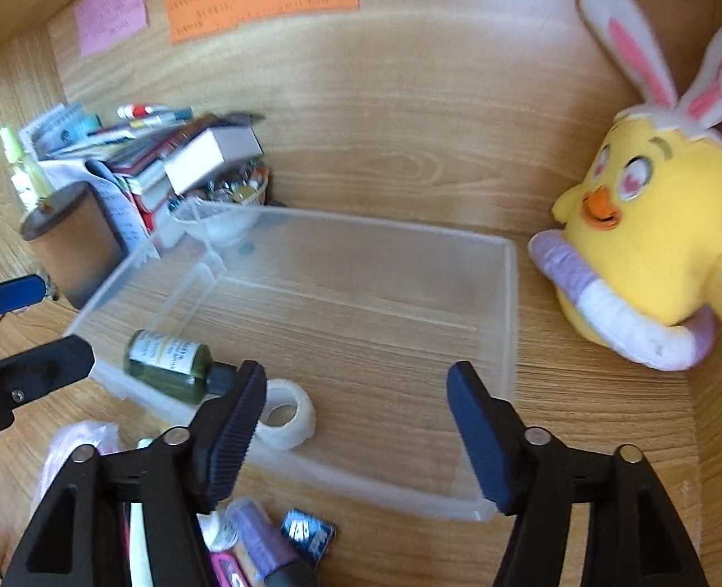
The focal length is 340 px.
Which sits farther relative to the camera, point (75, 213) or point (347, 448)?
point (75, 213)

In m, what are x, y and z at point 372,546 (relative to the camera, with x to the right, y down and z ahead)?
(0.007, 0.138, 0.152)

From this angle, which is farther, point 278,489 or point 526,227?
point 526,227

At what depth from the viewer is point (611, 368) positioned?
210 mm

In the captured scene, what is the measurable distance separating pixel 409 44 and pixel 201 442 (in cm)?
29.8

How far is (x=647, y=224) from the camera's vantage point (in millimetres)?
143

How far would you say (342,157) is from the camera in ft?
1.05

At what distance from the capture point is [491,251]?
209 millimetres

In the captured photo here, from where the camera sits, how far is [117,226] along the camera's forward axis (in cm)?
31.1

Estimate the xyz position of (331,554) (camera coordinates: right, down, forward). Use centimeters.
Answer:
(-1.5, 14.4, 14.8)

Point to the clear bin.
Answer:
[511, 314]

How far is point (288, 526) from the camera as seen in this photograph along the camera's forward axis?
0.16 metres

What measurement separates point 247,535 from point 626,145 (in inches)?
12.35

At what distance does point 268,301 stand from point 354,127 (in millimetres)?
178

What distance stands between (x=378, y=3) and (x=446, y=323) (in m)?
0.27

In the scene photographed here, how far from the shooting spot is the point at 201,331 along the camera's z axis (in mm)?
263

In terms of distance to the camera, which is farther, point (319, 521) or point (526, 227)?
point (526, 227)

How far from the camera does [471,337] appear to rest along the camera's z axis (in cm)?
24.4
